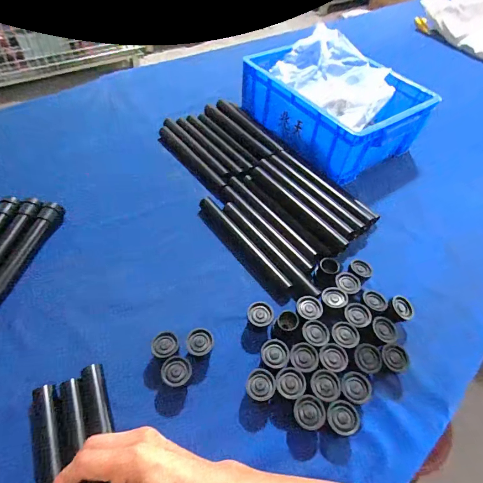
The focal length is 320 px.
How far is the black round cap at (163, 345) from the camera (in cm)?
42.1
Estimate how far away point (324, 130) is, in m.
0.642
